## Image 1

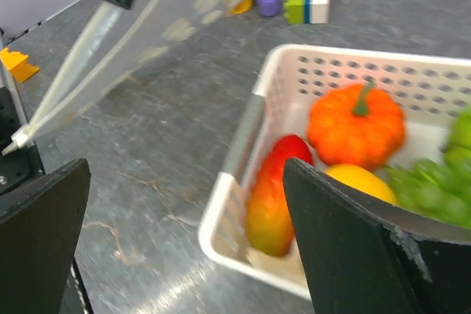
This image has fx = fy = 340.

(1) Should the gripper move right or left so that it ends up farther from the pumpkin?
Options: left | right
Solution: left
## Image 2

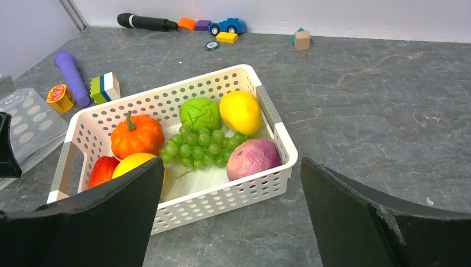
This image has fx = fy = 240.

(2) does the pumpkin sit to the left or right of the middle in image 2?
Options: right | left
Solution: left
